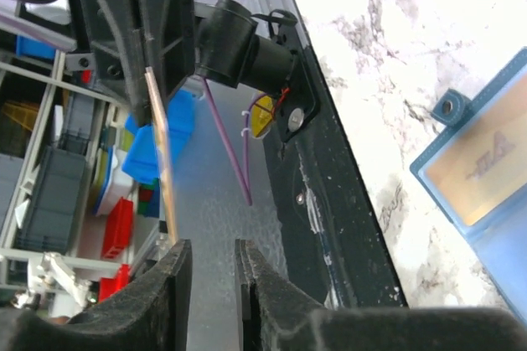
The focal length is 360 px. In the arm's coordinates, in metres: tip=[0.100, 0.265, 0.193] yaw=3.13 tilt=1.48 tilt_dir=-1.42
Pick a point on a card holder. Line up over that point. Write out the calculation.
Card holder: at (498, 169)
Where the gripper would land: (477, 293)
Gap right in the picture ≈ 0.042 m
Gap up in the picture ≈ 0.064 m
Picture right, in the arm's axes = (cos(yaw), sin(yaw)) = (cos(3.13), sin(3.13)) = (-1.000, 0.012)
Picture up, in the arm's axes = (-sin(yaw), cos(yaw)) = (-0.012, -1.000)
Move = gap right × picture right + gap up × picture up = 0.042 × (-1.000, 0.012) + 0.064 × (-0.012, -1.000) = (-0.043, -0.063) m
New position = tip + move = (0.100, 0.265) + (-0.043, -0.063) = (0.057, 0.202) m
Length of the move = √((-0.043)² + (-0.063)²) = 0.076 m
Lined up before moving (within 0.02 m)? 0.076 ≥ 0.02, so no
